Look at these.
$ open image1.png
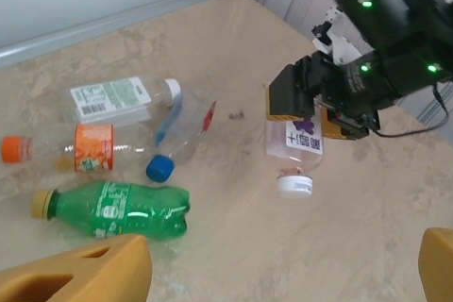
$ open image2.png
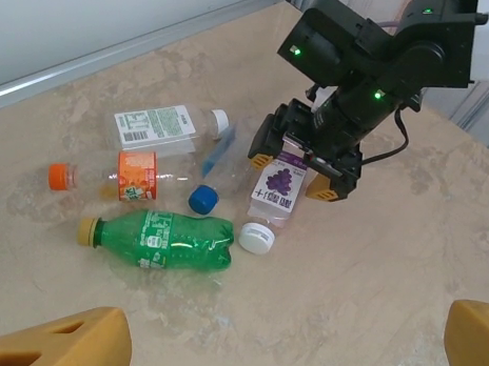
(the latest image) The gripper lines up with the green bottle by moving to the left.
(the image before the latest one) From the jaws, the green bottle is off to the left as seen in the photo.
